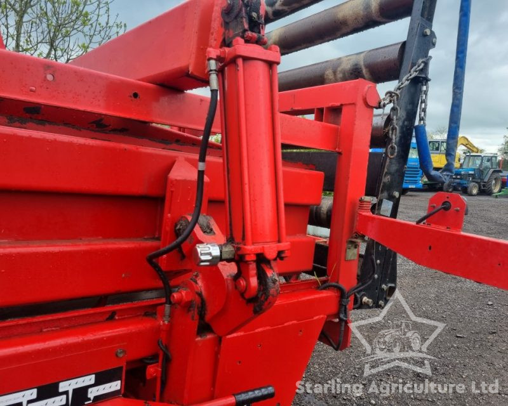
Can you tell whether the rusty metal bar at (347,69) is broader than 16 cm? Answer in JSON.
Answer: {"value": false}
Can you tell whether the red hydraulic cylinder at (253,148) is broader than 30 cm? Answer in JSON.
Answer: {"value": false}
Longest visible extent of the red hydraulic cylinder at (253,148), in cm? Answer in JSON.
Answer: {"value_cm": 47.4}
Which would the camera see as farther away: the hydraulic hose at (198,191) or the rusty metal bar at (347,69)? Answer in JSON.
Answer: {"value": "rusty metal bar"}
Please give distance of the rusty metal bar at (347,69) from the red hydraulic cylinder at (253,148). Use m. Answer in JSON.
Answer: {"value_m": 0.827}
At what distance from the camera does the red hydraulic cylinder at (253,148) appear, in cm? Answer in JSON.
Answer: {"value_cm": 123.6}
